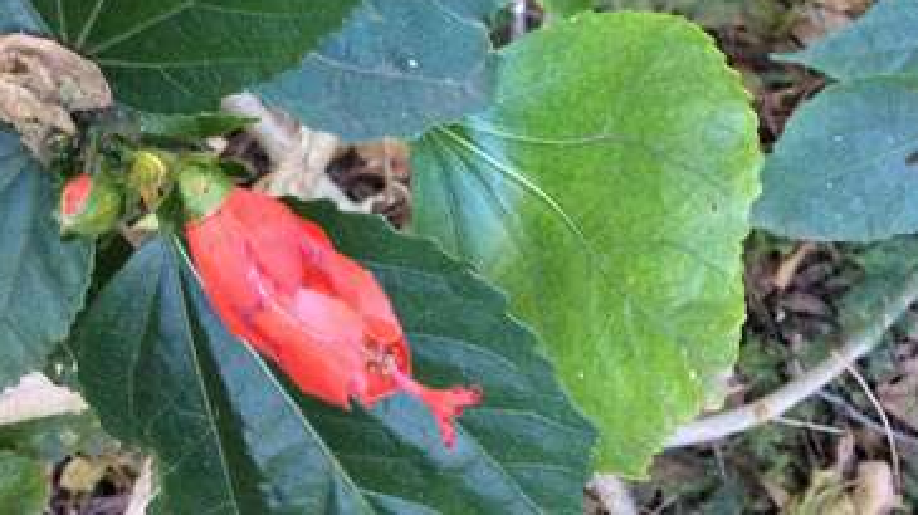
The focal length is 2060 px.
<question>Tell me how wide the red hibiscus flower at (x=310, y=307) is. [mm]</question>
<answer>approx. 23 mm</answer>
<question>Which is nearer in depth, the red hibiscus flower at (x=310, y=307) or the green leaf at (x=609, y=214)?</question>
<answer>the red hibiscus flower</answer>
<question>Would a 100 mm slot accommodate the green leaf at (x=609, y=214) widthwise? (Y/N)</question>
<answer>Y</answer>
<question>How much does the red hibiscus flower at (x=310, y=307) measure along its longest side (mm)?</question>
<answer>approx. 60 mm</answer>
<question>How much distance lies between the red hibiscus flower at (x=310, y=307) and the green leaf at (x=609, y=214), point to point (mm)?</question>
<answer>approx. 119 mm</answer>
